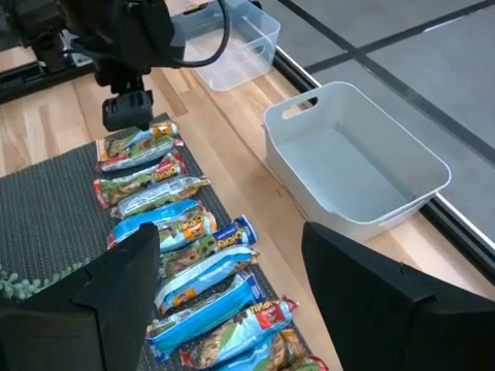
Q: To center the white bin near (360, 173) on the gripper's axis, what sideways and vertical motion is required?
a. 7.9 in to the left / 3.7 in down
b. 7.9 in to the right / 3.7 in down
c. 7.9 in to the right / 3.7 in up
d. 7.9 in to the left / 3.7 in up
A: b
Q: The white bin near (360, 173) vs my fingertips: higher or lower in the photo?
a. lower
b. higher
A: b
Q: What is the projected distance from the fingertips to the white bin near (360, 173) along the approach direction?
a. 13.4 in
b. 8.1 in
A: a
